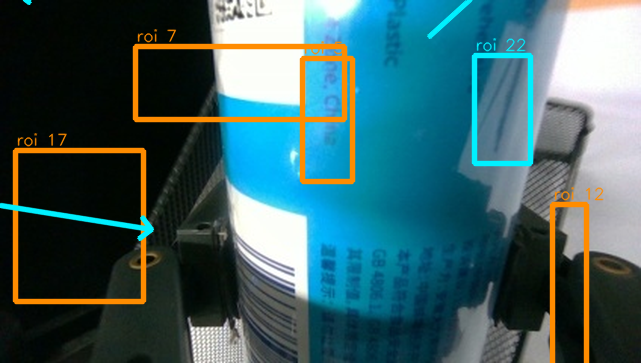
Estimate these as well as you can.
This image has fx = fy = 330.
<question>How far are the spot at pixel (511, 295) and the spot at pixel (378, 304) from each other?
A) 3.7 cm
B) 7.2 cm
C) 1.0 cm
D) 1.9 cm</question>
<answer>A</answer>
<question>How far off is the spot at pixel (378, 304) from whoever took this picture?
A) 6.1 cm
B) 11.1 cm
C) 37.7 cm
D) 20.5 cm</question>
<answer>A</answer>
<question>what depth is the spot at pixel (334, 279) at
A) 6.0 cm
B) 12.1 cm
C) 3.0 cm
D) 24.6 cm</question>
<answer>A</answer>
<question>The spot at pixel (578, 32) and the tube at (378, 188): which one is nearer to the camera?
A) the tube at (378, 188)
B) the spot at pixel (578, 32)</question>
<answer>A</answer>
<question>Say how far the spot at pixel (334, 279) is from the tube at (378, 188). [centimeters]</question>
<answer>1.9 cm</answer>
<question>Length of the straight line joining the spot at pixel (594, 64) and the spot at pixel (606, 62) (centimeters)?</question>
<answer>0.6 cm</answer>
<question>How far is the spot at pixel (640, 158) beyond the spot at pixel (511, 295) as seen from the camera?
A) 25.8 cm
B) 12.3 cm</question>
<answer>B</answer>
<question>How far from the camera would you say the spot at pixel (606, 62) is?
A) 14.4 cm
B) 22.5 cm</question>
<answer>B</answer>
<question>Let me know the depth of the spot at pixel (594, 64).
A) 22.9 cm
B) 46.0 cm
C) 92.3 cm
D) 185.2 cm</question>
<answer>A</answer>
